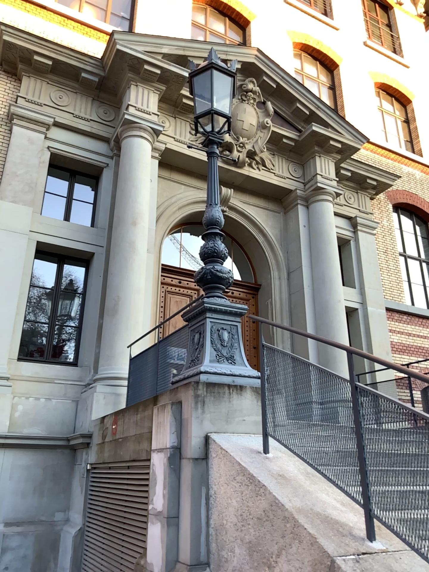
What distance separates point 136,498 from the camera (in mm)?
4086

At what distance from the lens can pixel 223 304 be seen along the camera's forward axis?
14.1 feet

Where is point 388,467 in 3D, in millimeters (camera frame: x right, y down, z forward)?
(854, 911, 2309)

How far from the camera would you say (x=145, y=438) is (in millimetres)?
4020

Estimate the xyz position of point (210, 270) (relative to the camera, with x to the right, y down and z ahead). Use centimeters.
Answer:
(-3, -9, 453)

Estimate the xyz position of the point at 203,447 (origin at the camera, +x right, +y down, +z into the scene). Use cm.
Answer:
(-8, 123, 348)

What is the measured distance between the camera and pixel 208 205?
471 cm

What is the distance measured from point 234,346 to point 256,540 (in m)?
1.68

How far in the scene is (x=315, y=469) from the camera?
292 centimetres

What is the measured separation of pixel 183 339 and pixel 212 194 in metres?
1.46

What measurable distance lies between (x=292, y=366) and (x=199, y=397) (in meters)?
0.83

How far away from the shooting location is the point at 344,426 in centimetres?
270

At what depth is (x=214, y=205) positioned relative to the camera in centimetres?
473

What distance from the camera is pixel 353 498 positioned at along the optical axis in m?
2.55

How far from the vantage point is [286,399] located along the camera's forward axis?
10.8 feet

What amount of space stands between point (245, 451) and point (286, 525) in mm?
737

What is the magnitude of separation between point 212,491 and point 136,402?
160 centimetres
